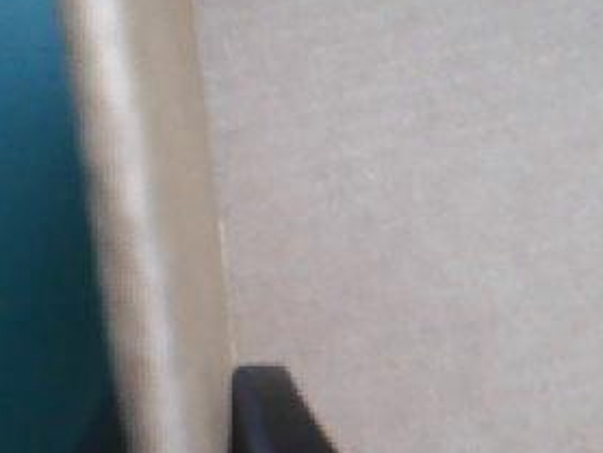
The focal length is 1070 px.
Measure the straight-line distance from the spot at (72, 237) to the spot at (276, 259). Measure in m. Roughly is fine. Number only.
0.06
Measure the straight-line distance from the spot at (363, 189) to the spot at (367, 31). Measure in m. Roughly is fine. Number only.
0.02
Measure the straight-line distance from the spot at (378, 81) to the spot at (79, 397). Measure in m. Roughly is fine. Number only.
0.09
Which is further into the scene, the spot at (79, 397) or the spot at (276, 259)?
spot at (79, 397)
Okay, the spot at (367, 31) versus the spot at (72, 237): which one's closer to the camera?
spot at (367, 31)
